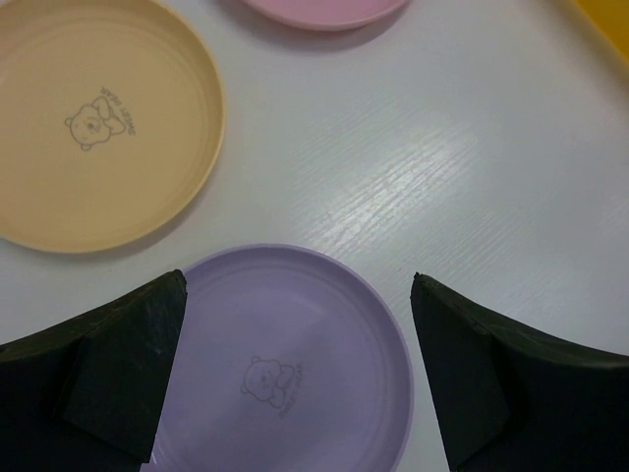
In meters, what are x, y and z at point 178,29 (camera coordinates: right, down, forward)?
(-0.105, -0.156, 0.288)

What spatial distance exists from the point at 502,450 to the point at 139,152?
0.951ft

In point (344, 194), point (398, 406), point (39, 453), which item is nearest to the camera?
point (39, 453)

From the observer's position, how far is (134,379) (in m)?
0.105

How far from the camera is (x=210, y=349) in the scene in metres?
0.272

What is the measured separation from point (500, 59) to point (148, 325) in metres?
0.348

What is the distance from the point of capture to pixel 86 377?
83 mm

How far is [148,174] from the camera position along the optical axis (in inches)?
11.20

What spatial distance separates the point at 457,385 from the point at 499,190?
9.80 inches

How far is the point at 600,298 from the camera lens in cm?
30.6

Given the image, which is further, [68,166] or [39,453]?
[68,166]

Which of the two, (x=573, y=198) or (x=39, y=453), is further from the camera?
(x=573, y=198)

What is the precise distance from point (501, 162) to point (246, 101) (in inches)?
8.39

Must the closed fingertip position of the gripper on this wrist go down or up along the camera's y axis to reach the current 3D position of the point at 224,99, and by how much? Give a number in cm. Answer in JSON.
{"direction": "up", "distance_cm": 11.8}

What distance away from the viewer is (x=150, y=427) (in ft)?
0.379

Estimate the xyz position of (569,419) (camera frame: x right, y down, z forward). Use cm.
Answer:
(4.0, 2.9, 6.0)

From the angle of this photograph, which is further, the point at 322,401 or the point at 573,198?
the point at 573,198

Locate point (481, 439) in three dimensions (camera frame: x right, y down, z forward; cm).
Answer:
(3.8, 4.7, 8.9)

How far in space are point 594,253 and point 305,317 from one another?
0.241 metres

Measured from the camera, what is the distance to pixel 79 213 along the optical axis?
0.903 ft

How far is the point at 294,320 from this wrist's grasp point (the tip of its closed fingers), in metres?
0.137

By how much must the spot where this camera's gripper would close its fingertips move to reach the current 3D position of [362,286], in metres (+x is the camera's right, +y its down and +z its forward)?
(0.038, 0.017, 0.124)

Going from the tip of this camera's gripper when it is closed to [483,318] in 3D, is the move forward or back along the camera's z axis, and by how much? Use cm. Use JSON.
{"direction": "back", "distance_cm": 5.2}

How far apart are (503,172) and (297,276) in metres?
0.189

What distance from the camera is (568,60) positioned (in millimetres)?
334

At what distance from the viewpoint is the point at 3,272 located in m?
0.271

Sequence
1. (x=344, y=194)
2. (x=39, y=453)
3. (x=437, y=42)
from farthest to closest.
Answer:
(x=437, y=42), (x=344, y=194), (x=39, y=453)
